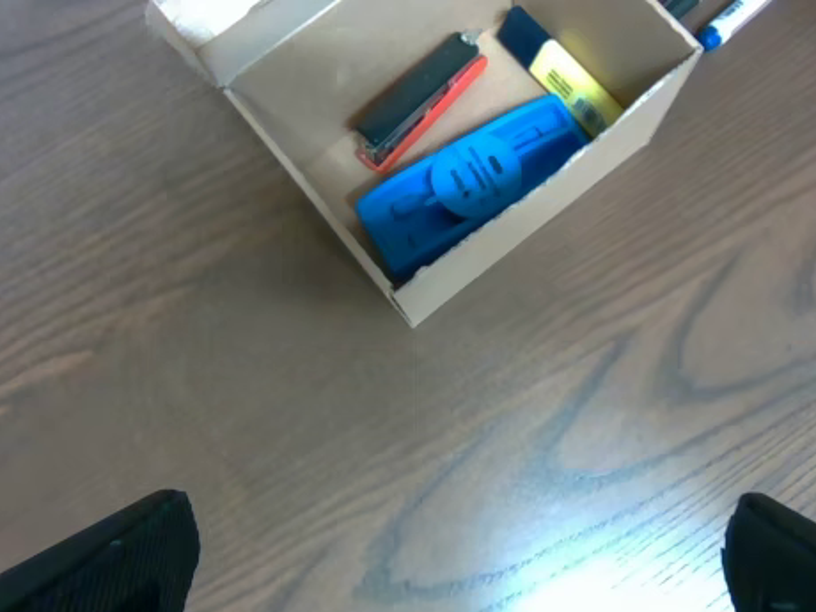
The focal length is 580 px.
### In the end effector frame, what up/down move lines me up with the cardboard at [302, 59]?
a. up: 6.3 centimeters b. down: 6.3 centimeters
a

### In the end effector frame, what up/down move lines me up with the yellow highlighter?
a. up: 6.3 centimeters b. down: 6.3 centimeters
a

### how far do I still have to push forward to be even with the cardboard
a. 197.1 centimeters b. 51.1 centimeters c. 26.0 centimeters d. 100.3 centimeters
c

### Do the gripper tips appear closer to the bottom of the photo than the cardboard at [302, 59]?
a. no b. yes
b

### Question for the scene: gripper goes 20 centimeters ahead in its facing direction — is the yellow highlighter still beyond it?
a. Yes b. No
a

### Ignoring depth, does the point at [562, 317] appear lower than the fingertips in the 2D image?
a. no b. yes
a

